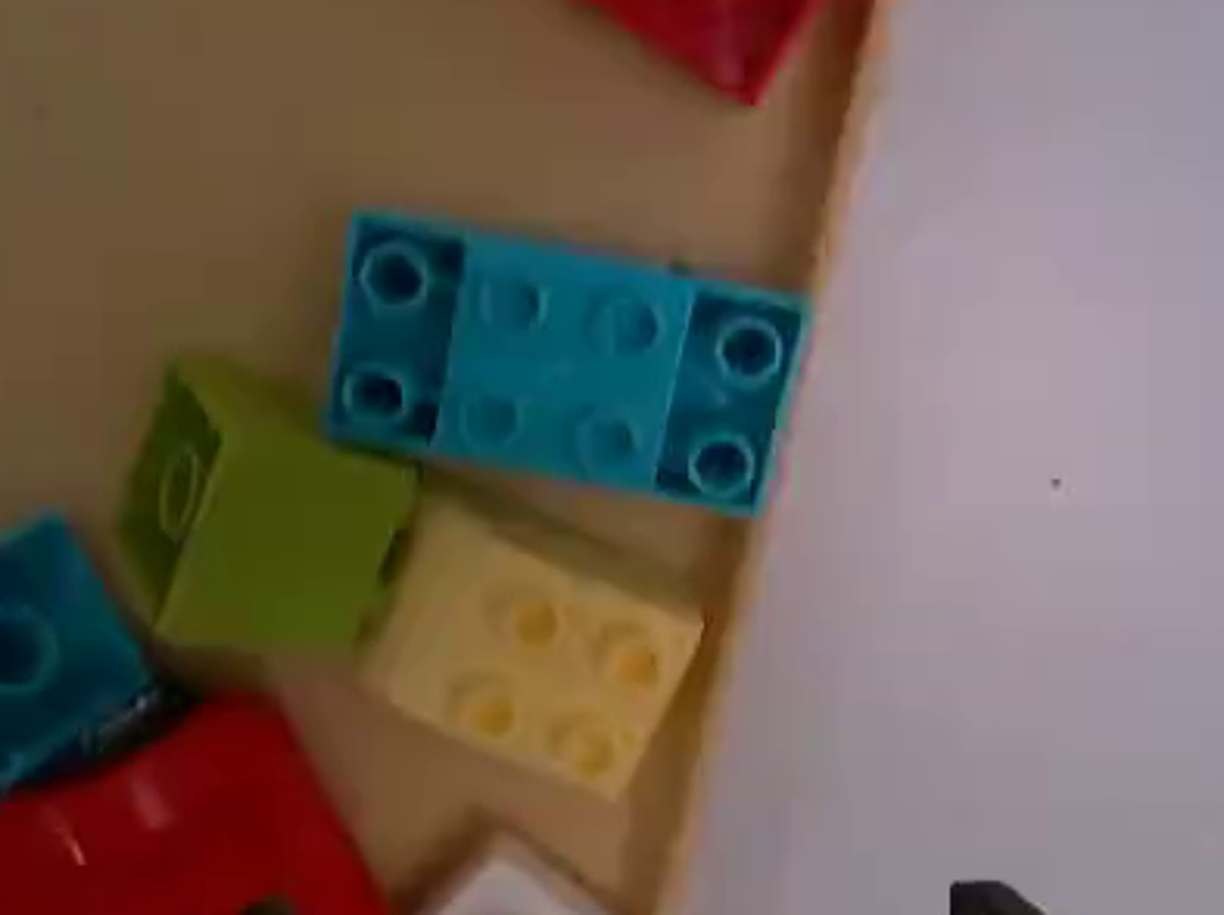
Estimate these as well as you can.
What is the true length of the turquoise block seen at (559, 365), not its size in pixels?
2.5 in
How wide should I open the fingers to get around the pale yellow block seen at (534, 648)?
1.8 in
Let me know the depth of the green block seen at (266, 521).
6.7 in
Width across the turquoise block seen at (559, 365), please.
1.3 in
